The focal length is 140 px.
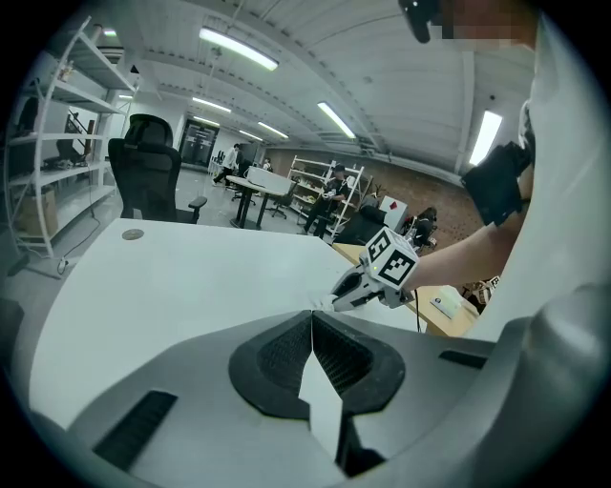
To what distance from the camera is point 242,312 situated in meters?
0.218

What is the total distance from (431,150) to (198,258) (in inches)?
154.18

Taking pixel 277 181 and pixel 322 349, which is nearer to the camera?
pixel 322 349

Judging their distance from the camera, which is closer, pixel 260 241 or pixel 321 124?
pixel 260 241

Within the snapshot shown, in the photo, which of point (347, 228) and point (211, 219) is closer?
point (347, 228)

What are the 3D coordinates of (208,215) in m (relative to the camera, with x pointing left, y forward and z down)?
(1.793, 2.257, -0.457)

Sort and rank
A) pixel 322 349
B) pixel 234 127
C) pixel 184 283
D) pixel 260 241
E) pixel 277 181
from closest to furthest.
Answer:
pixel 322 349 → pixel 184 283 → pixel 260 241 → pixel 277 181 → pixel 234 127

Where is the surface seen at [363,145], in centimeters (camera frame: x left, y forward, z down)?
(-146.1, 334.7, -260.3)

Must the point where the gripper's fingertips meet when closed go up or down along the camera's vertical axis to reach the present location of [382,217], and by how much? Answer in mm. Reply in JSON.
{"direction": "up", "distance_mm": 320}

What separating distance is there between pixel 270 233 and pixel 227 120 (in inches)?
275.18

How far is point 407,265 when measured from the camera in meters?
0.211

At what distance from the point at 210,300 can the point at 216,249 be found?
0.168 metres

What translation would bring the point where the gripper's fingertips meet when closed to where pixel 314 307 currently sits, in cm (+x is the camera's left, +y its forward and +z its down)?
(-0.4, 18.5, 8.9)

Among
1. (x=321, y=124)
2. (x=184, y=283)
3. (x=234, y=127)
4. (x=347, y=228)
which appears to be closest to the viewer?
(x=184, y=283)

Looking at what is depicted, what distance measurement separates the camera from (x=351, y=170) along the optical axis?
343.2 cm

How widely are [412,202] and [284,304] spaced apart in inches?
150.83

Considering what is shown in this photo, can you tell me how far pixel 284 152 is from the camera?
5.107 metres

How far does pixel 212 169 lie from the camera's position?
16.370 feet

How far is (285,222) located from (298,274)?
3157 mm

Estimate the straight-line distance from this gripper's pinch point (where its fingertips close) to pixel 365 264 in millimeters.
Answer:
192

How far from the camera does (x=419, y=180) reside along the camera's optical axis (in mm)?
2834

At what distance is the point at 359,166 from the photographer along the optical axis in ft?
12.695

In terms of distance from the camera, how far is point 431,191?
264.9 centimetres

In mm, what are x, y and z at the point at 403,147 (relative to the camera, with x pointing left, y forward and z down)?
(-2246, 2721, -2254)

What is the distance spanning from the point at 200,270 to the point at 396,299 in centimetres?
40.5

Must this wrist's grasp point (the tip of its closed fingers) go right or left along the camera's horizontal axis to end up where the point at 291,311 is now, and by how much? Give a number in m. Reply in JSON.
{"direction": "left", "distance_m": 0.042}

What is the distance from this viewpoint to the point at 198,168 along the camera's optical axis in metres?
4.782
